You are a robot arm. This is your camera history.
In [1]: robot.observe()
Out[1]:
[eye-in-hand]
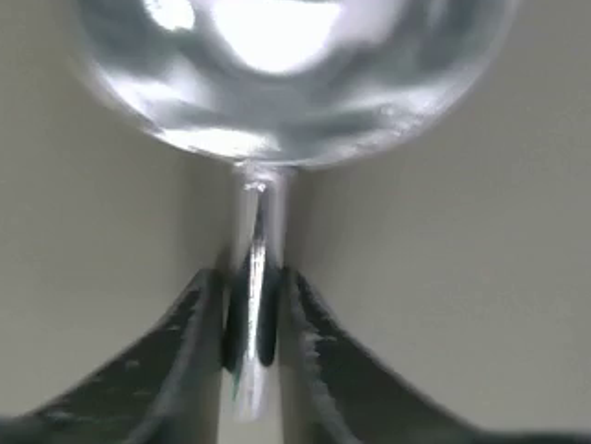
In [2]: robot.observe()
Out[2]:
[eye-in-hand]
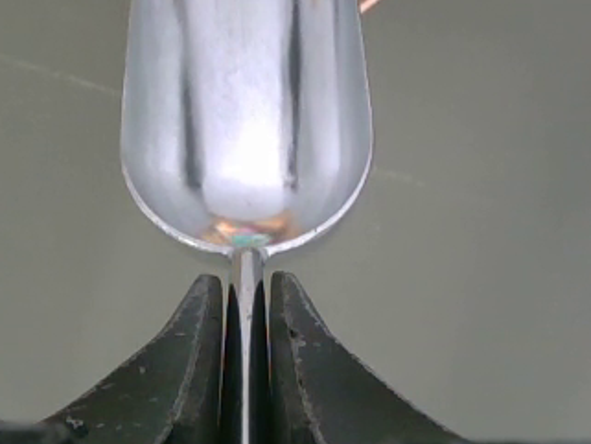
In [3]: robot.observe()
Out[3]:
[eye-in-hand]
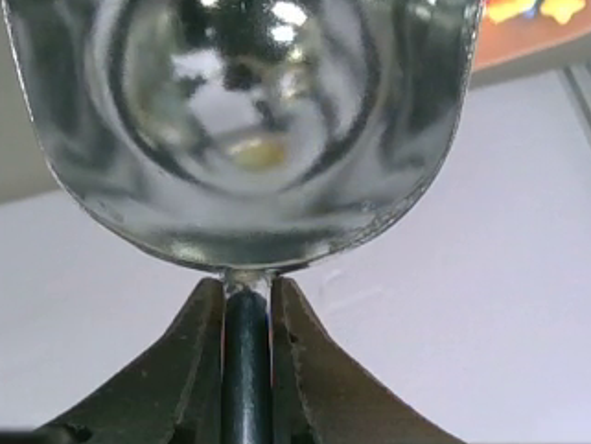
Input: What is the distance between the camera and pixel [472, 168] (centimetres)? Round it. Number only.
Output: 66
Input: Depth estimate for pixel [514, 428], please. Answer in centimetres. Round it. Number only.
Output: 61
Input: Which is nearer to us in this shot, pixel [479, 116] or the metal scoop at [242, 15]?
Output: metal scoop at [242, 15]
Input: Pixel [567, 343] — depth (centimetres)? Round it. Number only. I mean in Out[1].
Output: 18
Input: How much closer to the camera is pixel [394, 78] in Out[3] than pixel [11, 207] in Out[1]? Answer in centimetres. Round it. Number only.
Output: 3
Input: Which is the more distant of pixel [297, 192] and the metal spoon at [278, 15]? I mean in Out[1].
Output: pixel [297, 192]
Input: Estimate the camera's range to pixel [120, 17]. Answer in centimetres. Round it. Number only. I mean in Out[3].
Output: 10
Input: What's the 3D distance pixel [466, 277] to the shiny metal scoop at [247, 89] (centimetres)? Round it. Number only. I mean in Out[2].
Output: 20
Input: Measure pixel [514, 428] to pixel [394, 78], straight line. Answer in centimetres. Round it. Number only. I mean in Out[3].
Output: 57
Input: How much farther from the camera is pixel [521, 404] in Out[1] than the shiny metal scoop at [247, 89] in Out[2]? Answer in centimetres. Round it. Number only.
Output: 4
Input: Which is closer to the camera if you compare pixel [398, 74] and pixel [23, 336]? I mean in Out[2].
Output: pixel [398, 74]
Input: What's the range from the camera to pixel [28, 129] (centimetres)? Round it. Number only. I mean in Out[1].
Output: 13
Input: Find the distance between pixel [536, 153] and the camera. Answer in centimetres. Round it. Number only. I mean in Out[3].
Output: 69
